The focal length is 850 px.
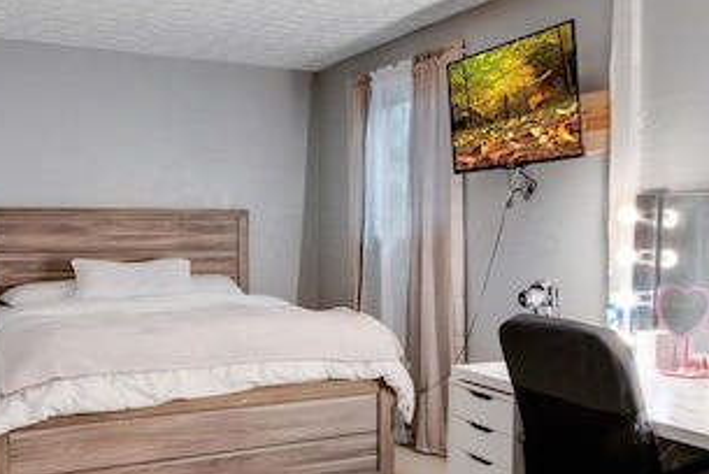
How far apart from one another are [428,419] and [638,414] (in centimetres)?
271

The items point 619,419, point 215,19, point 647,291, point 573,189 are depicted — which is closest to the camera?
point 619,419

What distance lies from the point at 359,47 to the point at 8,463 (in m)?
3.24

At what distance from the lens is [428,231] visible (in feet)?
15.0

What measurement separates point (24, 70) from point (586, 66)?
3511 millimetres

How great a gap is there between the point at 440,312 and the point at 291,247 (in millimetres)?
1877

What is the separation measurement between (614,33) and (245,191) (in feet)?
10.5

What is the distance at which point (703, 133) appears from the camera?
3.01m

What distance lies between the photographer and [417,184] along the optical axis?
4.72 meters

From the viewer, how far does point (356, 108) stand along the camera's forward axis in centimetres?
542

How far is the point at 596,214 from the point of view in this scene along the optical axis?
3.59 meters

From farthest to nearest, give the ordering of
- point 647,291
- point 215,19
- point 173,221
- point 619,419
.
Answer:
point 173,221 → point 215,19 → point 647,291 → point 619,419

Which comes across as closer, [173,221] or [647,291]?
[647,291]

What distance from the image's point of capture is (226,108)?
5913 millimetres

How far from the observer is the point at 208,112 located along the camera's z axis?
19.2 ft

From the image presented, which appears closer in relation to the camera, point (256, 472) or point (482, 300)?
point (256, 472)

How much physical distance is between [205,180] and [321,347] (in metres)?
2.42

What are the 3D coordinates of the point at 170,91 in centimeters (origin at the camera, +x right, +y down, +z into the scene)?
(-121, -96, 574)

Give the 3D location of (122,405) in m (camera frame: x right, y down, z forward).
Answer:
(-0.90, 0.65, 3.38)

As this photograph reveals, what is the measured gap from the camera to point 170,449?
348 cm

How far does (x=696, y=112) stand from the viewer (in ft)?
9.99

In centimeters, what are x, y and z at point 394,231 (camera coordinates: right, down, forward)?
(24, -3, 504)

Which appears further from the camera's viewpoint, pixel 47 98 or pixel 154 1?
pixel 47 98
